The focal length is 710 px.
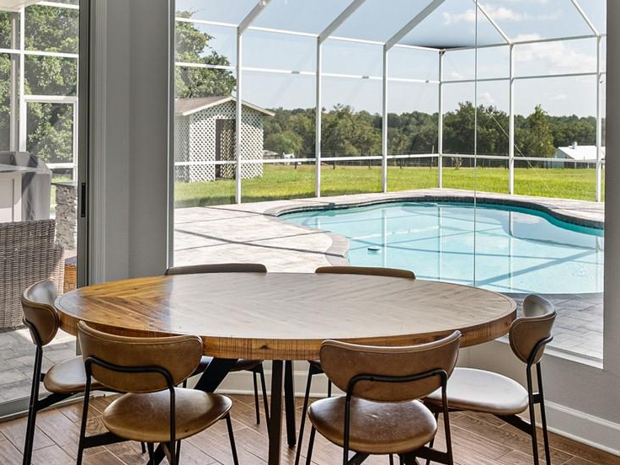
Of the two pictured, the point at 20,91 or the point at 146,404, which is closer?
the point at 146,404

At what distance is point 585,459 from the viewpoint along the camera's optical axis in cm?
320

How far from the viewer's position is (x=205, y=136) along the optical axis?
3988mm

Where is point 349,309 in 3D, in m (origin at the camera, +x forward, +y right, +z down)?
(2.60, 0.14, 0.27)

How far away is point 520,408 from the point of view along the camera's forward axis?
8.16 ft

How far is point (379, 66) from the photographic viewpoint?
4036mm

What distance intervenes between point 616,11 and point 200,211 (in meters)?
2.37

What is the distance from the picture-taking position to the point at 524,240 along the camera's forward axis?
12.3 ft

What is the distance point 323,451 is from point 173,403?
131 cm

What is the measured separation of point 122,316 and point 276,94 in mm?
1959

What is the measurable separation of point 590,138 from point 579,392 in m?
1.19

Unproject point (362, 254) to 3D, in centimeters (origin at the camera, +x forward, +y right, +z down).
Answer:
(418, 31, 12)

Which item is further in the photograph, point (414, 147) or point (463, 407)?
point (414, 147)

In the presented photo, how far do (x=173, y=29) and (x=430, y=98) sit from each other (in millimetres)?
1494

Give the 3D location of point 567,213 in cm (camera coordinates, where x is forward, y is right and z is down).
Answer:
(356, 128, -11)

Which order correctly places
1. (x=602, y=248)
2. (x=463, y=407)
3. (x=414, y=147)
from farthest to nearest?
(x=414, y=147)
(x=602, y=248)
(x=463, y=407)

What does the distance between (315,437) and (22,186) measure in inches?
74.5

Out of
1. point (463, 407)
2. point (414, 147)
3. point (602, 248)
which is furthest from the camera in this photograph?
point (414, 147)

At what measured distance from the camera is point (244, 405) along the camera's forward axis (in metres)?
3.81

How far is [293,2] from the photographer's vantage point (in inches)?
155

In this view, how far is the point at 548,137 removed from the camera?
11.7 feet

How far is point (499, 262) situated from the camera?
3.83m

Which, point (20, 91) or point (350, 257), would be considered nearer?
point (20, 91)
